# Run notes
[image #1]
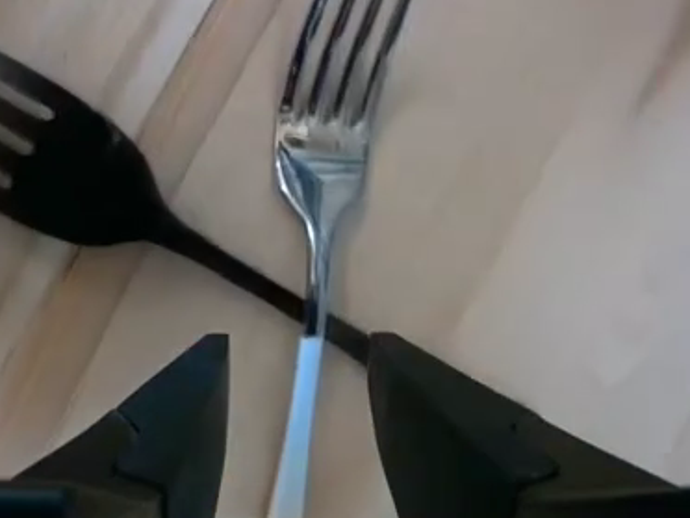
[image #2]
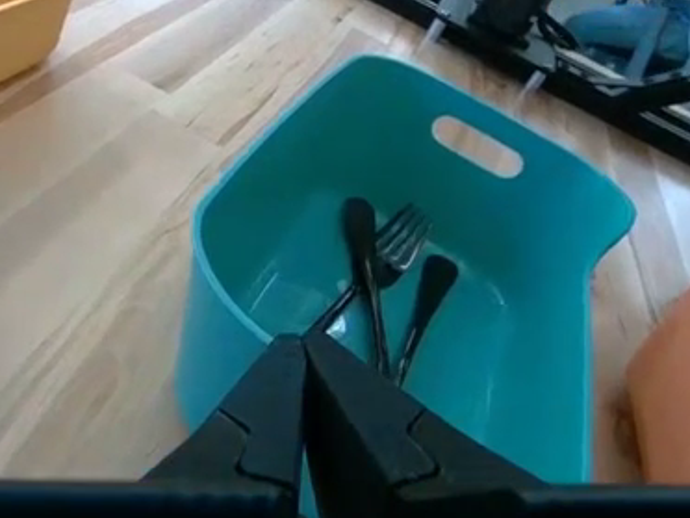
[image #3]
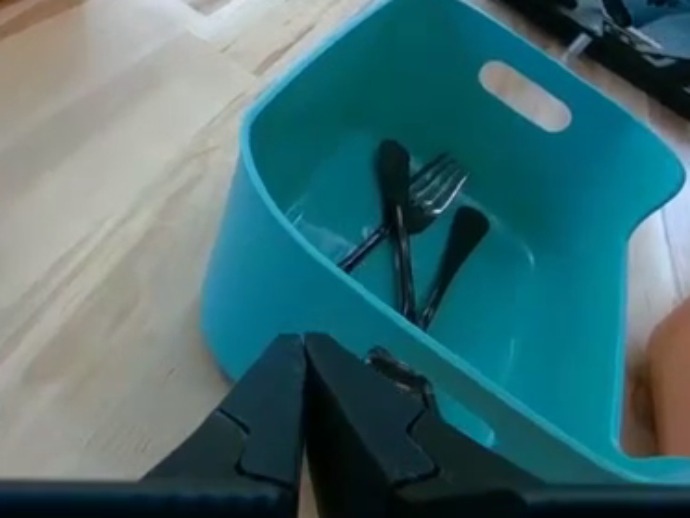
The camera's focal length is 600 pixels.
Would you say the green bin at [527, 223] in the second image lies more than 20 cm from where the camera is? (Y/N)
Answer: Y
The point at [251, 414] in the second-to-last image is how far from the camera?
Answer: 7.1 cm
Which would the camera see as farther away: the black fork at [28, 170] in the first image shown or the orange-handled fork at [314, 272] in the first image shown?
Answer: The orange-handled fork
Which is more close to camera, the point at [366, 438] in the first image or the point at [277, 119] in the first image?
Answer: The point at [277, 119] in the first image
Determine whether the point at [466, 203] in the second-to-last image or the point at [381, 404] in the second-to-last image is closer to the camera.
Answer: The point at [381, 404] in the second-to-last image
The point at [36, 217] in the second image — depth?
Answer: 23.3 cm
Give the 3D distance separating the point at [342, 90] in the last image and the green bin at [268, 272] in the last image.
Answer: 15.8 cm
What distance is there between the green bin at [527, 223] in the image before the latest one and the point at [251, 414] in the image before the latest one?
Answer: 26.3 cm
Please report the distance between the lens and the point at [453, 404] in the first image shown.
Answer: 8.0 cm
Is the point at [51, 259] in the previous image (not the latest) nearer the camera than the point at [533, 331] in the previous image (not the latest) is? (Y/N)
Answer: Y
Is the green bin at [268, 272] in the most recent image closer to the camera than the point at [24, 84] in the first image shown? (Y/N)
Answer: N
